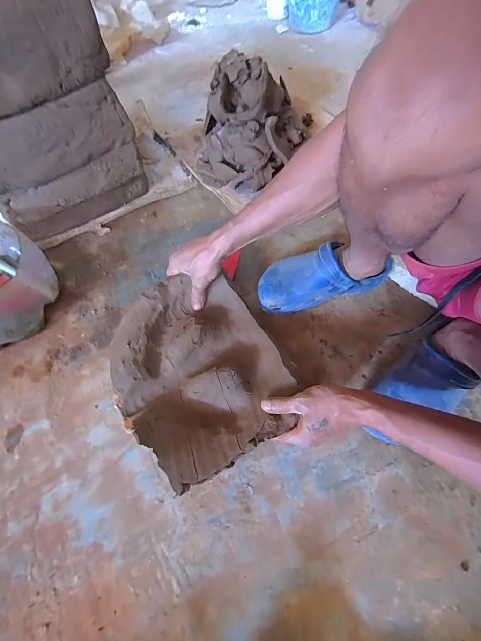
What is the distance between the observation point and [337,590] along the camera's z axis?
356 millimetres

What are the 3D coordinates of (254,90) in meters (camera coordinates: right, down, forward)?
(0.032, -0.509, 0.609)

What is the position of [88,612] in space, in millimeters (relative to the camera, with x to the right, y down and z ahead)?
(-196, 379, 356)

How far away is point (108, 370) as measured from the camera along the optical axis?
501mm

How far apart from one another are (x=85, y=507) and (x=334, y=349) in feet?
1.539

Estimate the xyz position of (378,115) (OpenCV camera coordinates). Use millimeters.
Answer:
(71, -106, 141)

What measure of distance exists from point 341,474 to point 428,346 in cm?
23.1

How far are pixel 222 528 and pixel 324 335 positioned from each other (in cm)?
34.7

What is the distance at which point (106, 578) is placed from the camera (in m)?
0.369

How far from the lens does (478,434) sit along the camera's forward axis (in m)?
0.281

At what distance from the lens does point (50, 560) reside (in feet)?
1.250

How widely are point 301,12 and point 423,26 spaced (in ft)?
4.230

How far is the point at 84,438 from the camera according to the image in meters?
0.447

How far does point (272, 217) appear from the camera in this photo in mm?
366

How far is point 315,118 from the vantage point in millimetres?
792

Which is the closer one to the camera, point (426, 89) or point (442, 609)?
point (426, 89)

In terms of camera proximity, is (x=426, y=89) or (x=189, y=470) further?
(x=189, y=470)

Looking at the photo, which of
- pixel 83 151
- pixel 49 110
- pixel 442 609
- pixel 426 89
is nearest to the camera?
pixel 426 89

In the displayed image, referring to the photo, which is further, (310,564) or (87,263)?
(87,263)

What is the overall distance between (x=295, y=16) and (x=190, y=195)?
89.3 cm

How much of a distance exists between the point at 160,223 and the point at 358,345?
20.16 inches

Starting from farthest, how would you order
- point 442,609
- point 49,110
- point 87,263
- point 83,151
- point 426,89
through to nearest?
point 87,263, point 83,151, point 49,110, point 442,609, point 426,89

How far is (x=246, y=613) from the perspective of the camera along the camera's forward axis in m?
0.350
